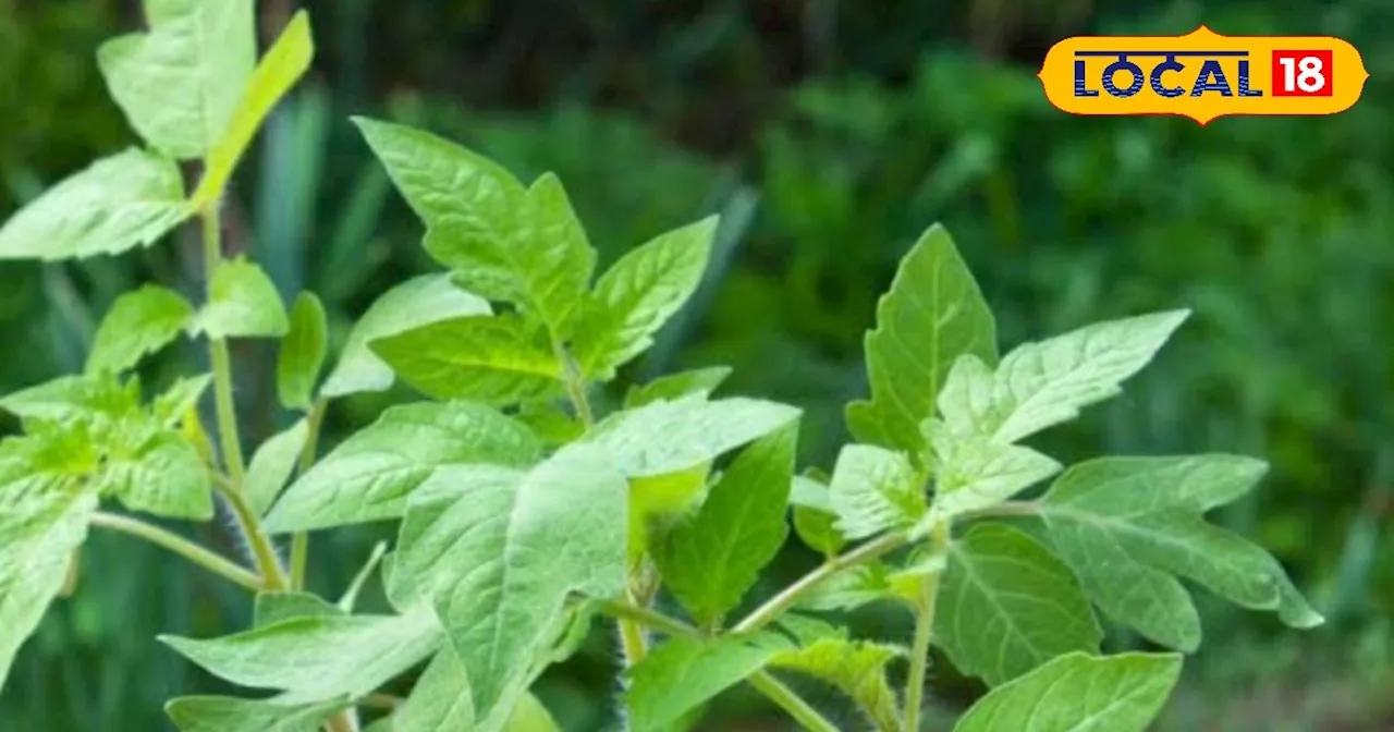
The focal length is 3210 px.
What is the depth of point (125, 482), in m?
0.694
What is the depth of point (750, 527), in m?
0.662
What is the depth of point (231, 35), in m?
0.760
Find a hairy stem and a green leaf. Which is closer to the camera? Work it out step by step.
Hairy stem: at (230, 422), depth ≈ 74.8 cm
Green leaf: at (318, 653), depth ≈ 67.3 cm
Compare the depths: 67.3 < 74.8
Answer: green leaf
